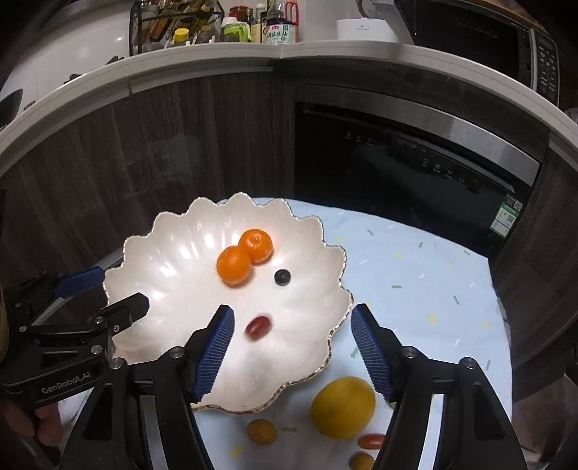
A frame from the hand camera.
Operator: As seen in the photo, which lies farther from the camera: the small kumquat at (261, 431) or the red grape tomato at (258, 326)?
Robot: red grape tomato
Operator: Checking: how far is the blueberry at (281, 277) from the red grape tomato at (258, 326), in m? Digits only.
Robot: 0.073
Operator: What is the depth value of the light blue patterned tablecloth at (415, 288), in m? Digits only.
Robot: 0.275
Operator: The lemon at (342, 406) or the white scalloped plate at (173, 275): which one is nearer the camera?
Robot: lemon
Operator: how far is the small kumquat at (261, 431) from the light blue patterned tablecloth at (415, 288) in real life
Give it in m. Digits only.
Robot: 0.259
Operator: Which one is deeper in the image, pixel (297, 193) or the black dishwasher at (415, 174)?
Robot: pixel (297, 193)
